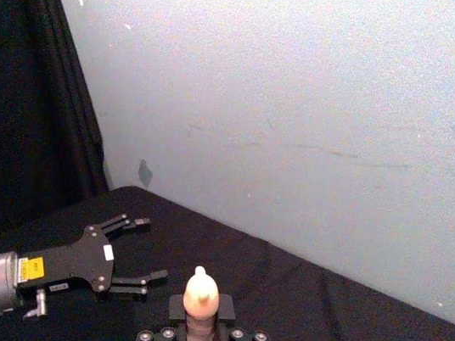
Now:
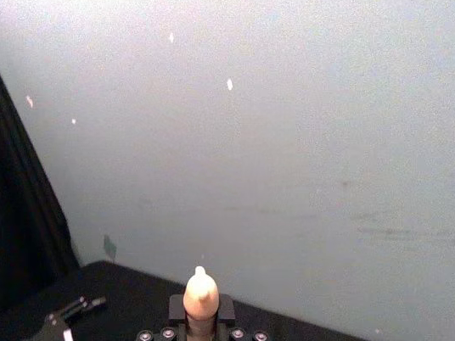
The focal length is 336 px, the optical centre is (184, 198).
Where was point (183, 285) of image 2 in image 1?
[219, 223]
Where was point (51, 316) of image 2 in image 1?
[91, 228]
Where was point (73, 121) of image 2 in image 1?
[126, 26]
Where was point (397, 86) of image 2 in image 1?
out of view
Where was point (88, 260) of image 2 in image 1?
[120, 184]
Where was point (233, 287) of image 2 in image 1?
[275, 232]
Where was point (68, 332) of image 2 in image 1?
[108, 246]
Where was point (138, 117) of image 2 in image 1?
[206, 26]
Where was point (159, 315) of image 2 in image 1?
[192, 248]
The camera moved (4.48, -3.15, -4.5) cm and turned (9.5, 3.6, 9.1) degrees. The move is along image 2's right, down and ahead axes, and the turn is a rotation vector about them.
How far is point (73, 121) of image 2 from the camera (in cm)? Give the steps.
In image 1: (126, 26)
Lens distortion: small
Without the rotation = (126, 26) rotated by (-9.5, -3.6, -9.1) degrees = (87, 101)
Parallax in y = 101 - 121 = -20 px
Pixels from centre = 101 - 198 = -97 px
Depth = (focal length * move down - pixels from centre * move ahead) / parallax = (336 * (-3.15) - (-97) * (-4.5)) / (-20) = (-1058.4 - 436.5) / (-20) = -1494.9 / (-20) = 74.7 cm
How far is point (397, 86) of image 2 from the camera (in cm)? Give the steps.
In image 1: out of view, so can't triangulate
Estimated depth: about 31.1 cm
